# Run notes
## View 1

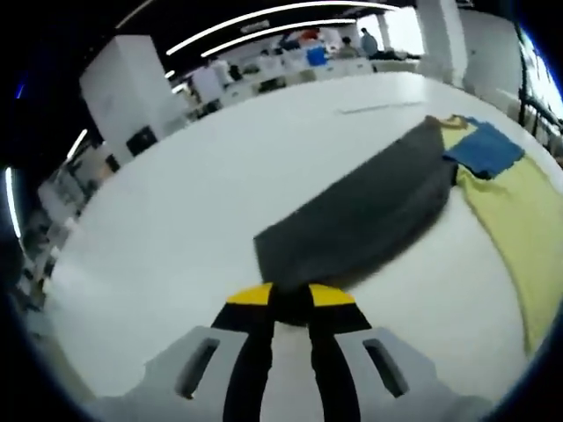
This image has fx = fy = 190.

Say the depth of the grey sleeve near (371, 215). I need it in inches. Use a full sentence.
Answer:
Measured from the camera, the grey sleeve near (371, 215) is 6.4 inches away.
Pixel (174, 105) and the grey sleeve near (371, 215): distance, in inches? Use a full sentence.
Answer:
In the real scene, pixel (174, 105) and the grey sleeve near (371, 215) are separated by 98.5 inches, point to point.
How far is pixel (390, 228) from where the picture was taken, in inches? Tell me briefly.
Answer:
Along the camera's viewing axis, pixel (390, 228) is 5.8 inches out.
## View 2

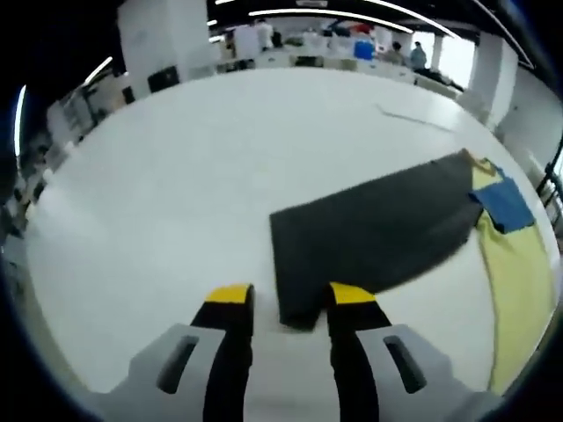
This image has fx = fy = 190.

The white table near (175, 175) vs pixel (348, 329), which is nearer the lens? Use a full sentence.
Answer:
Of the white table near (175, 175) and pixel (348, 329), the shallower in depth is pixel (348, 329).
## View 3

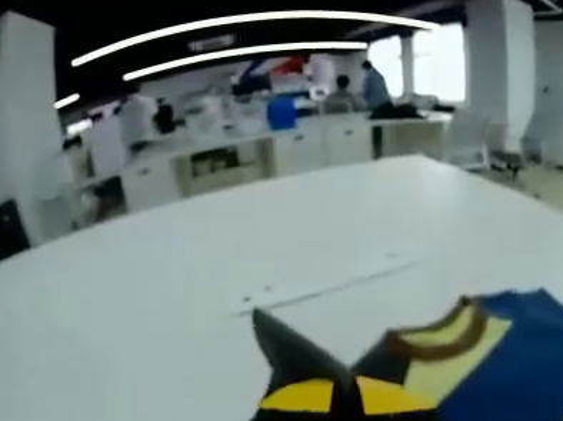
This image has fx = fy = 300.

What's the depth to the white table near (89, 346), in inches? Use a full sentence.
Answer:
From where the picture was taken, the white table near (89, 346) is about 13.6 inches away.
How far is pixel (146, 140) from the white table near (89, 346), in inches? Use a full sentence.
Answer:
A straight line from pixel (146, 140) to the white table near (89, 346) would be 160.0 inches long.
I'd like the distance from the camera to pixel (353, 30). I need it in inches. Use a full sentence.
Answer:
From where the picture was taken, pixel (353, 30) is about 219.8 inches away.
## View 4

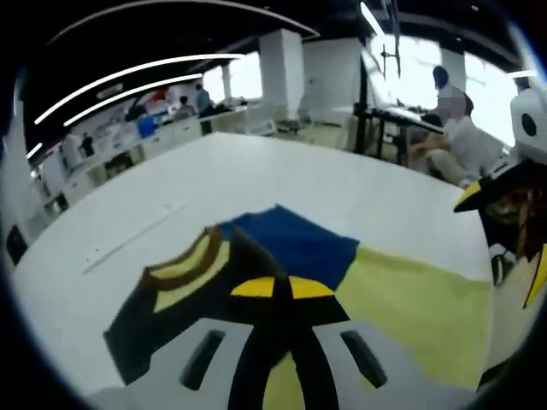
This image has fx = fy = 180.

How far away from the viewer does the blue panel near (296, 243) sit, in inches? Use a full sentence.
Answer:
The picture puts the blue panel near (296, 243) at a depth of 8.9 inches.
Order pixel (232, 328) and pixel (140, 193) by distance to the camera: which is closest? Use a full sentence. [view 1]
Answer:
Between pixel (232, 328) and pixel (140, 193), the lens is nearest to pixel (232, 328).
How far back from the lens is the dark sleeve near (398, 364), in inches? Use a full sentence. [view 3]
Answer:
The range from the camera to the dark sleeve near (398, 364) is 9.7 inches.
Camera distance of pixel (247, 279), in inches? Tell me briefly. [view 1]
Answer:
The distance from the camera to pixel (247, 279) is 6.2 inches.
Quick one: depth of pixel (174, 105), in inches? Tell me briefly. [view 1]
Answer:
The camera depth at pixel (174, 105) is 68.4 inches.
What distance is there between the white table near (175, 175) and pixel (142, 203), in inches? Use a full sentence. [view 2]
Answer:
Taking depth into account, the white table near (175, 175) and pixel (142, 203) are 2.4 inches apart.
